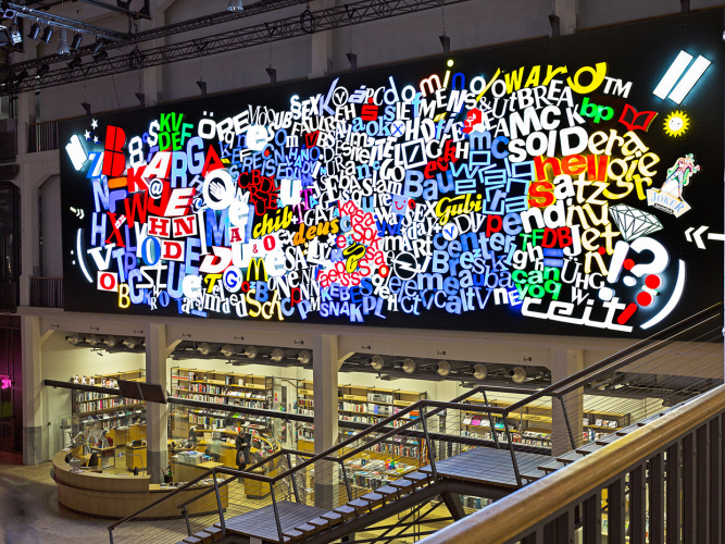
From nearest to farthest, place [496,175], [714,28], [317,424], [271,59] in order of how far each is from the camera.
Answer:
[714,28]
[496,175]
[317,424]
[271,59]

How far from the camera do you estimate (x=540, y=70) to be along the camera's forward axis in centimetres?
1093

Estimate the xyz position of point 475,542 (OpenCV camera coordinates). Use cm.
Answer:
(18, 44, 126)

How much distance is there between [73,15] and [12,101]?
4269mm

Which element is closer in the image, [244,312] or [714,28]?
[714,28]

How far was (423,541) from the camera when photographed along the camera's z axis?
121cm

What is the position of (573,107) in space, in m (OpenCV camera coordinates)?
(2.88, -2.25, 10.66)

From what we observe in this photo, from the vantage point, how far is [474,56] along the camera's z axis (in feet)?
37.7

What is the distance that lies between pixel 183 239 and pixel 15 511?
609 centimetres

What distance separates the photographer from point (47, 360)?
63.6 feet

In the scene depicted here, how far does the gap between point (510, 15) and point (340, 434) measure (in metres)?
7.85

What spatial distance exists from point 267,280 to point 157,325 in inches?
131

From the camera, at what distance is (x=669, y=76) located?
32.5ft

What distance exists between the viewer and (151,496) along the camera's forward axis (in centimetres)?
1465

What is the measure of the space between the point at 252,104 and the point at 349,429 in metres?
6.08

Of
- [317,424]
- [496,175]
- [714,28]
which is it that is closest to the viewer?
[714,28]

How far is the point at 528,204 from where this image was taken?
433 inches

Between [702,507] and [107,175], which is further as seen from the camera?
[107,175]

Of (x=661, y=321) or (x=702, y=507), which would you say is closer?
(x=702, y=507)

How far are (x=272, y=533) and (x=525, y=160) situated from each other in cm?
603

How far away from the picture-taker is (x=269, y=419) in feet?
53.0

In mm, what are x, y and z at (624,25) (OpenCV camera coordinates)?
(3419, -3213, 10178)

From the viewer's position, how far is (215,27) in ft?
54.8
